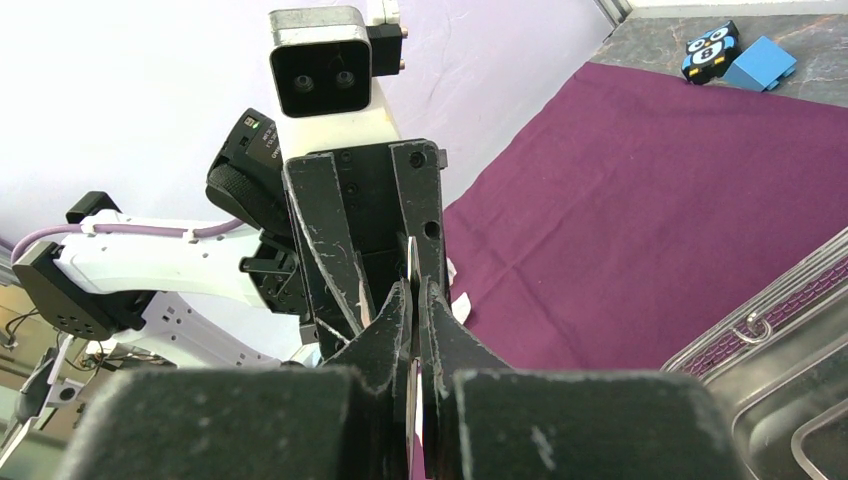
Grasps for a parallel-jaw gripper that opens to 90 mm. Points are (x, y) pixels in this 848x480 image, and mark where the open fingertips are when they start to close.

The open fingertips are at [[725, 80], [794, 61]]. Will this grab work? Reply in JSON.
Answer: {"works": false, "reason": "slips"}

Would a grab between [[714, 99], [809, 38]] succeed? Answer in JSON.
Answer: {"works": true}

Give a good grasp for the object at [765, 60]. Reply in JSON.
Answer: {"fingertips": [[731, 98], [799, 43]]}

